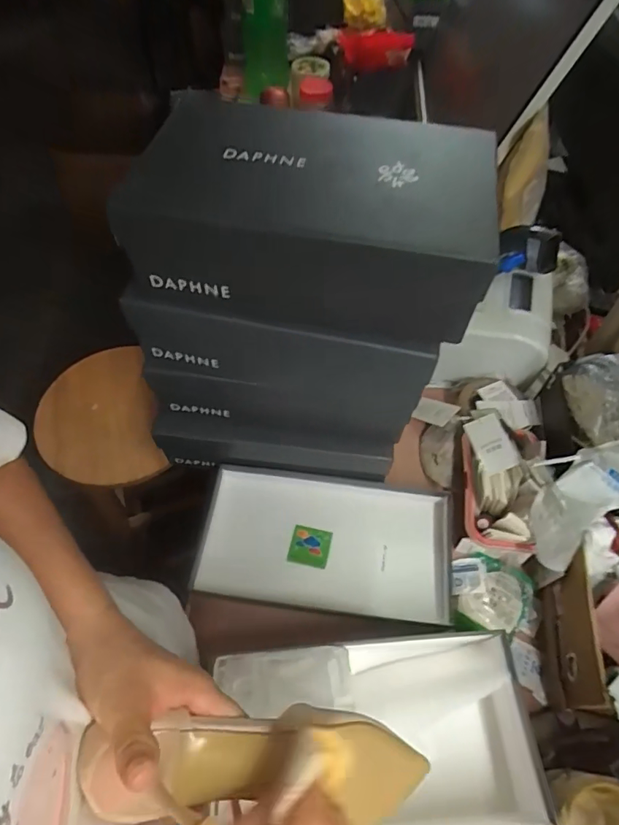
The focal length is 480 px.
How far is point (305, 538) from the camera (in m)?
0.583
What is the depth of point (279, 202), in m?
0.382
